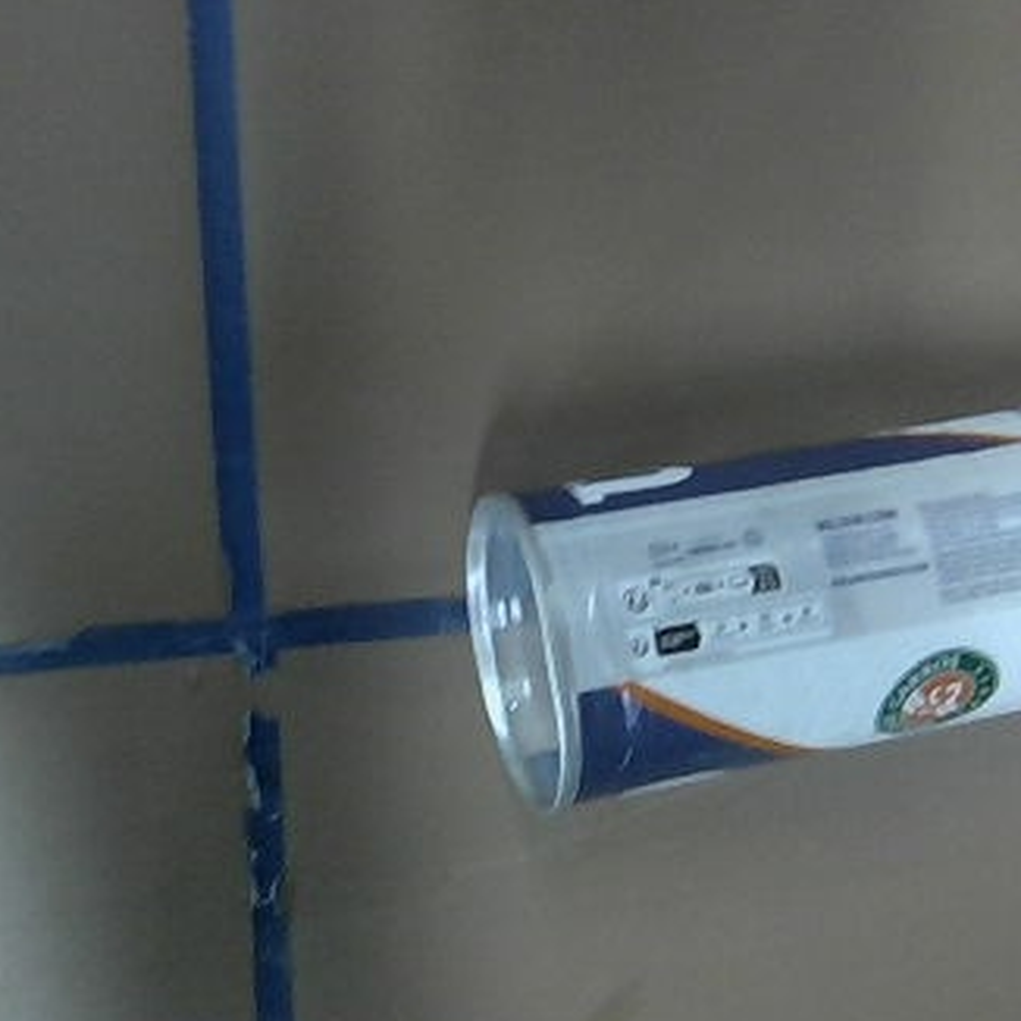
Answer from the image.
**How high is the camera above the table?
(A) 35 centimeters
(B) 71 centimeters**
(A)

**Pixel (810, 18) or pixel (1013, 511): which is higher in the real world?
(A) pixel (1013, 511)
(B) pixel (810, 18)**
(A)

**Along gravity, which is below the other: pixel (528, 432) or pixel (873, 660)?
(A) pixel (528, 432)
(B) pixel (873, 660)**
(A)

